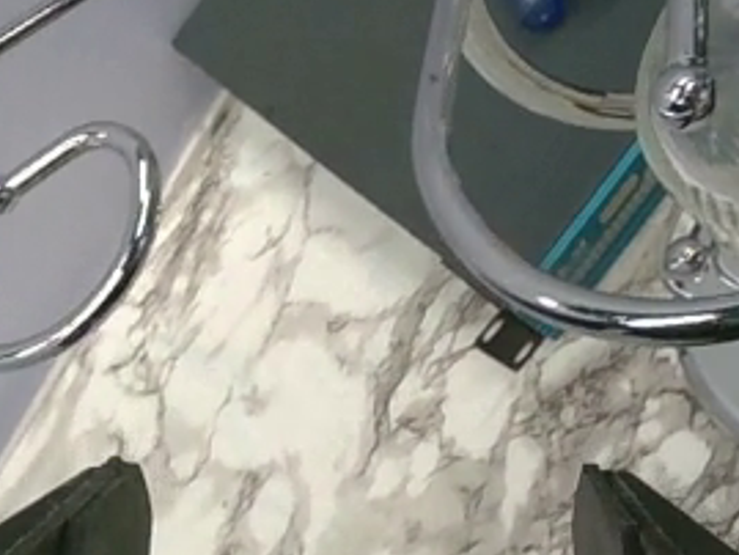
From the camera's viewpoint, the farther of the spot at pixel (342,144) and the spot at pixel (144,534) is the spot at pixel (342,144).
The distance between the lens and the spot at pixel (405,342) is 522mm.
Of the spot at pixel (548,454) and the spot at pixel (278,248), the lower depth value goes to the spot at pixel (548,454).
